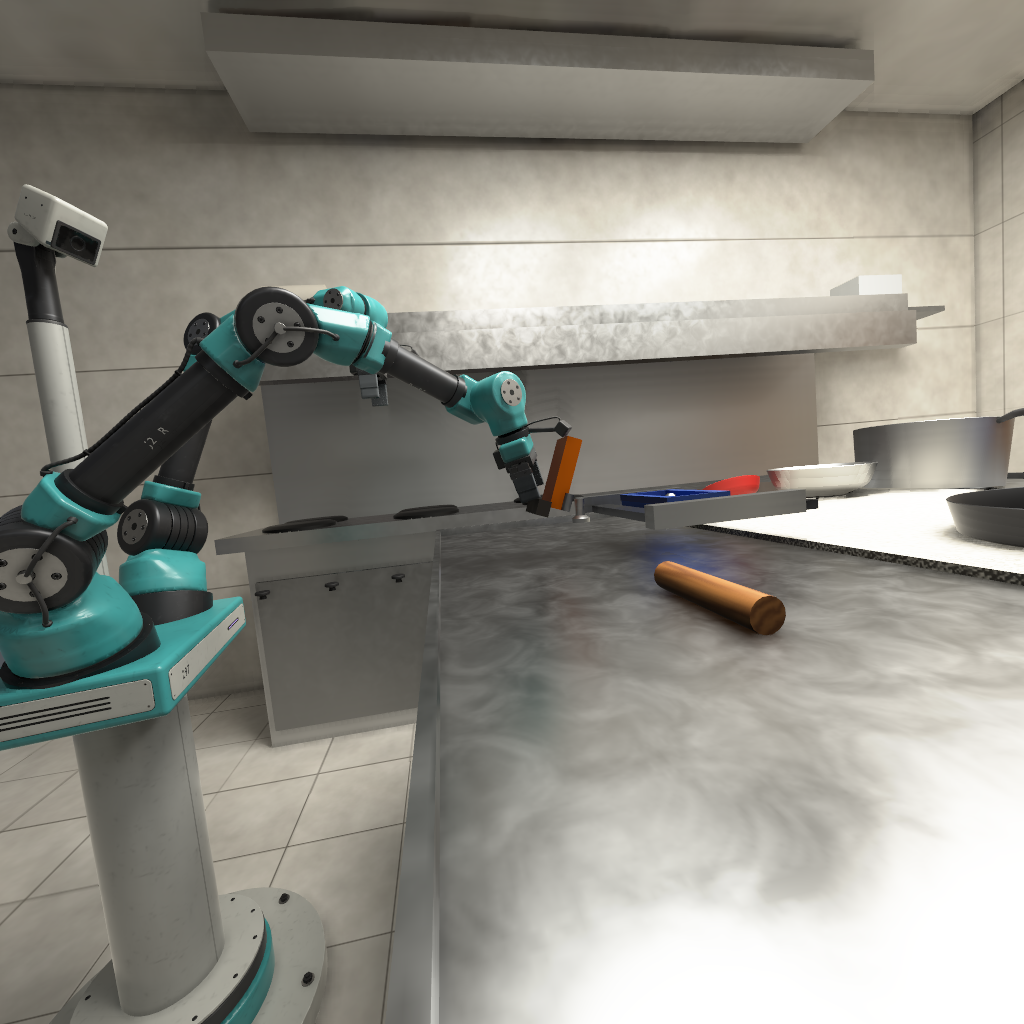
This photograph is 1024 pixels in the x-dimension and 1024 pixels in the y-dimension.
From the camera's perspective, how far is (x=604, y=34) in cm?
221.0

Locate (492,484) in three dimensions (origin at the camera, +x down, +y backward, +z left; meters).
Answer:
(-0.158, -2.580, 0.112)

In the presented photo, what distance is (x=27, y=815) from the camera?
5.348 ft

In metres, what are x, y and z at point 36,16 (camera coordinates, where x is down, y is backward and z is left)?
(-2.097, -1.896, 2.012)

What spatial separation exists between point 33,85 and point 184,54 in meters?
0.799

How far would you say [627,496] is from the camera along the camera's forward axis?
0.936 metres

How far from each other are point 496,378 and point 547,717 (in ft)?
2.093

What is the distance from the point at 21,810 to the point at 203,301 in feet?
7.653

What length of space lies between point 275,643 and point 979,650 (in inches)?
82.36

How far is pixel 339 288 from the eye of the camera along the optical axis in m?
0.958

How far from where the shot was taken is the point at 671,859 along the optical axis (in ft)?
0.601

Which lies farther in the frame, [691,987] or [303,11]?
[303,11]

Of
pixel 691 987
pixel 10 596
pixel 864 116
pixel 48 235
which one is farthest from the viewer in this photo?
pixel 864 116

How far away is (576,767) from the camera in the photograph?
24.6cm

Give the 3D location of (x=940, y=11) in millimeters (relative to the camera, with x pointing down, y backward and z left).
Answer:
(-2521, -2256, -2158)

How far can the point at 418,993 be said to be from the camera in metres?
0.126

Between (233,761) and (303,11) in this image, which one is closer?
(233,761)

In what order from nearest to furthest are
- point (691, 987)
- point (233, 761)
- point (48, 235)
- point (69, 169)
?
point (691, 987) < point (48, 235) < point (233, 761) < point (69, 169)

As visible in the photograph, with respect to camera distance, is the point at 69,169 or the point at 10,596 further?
the point at 69,169

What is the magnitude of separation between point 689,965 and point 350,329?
0.776m

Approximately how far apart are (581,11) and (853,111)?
6.689 feet

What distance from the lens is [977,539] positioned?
61.3 cm

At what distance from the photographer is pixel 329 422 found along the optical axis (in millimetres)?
2421
